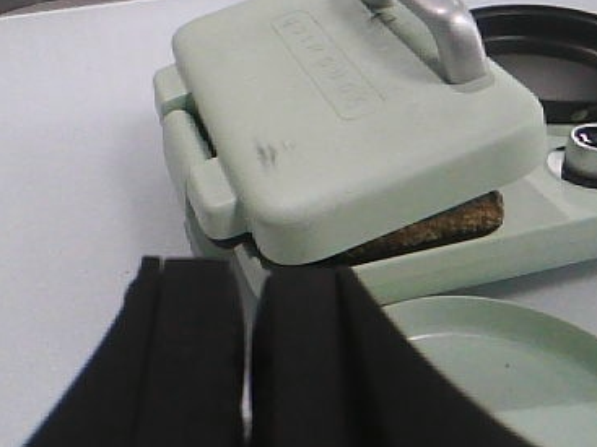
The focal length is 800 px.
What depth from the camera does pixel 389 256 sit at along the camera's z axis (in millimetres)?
430

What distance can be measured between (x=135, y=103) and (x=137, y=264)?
221 millimetres

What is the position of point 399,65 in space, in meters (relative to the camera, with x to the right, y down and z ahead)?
(0.059, -0.091, 0.460)

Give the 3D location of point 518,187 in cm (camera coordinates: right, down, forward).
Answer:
(12.7, -2.1, 47.2)

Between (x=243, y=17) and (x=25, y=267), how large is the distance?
0.226 m

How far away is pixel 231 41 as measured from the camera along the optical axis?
1.740ft

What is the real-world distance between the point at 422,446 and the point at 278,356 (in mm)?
25

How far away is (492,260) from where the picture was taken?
0.448 m

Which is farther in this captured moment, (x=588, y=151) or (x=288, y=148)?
(x=588, y=151)

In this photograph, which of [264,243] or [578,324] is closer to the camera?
[264,243]

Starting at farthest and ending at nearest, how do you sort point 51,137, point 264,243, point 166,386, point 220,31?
point 51,137 > point 220,31 > point 264,243 > point 166,386

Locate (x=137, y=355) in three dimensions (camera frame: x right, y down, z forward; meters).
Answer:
(-0.018, 0.015, 0.091)

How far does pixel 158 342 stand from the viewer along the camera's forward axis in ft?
0.309

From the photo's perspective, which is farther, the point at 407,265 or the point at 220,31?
the point at 220,31

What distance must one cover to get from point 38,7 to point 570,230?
147.6 centimetres

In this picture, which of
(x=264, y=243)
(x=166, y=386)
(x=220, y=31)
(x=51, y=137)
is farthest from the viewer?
(x=51, y=137)

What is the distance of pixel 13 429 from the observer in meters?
0.414

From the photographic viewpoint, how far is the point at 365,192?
0.398 m

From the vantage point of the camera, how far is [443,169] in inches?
15.81

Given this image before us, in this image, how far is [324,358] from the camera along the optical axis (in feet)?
0.316

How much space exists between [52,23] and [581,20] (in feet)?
1.752

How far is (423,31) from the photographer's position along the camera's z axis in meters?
0.482

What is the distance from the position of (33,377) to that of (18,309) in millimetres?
57
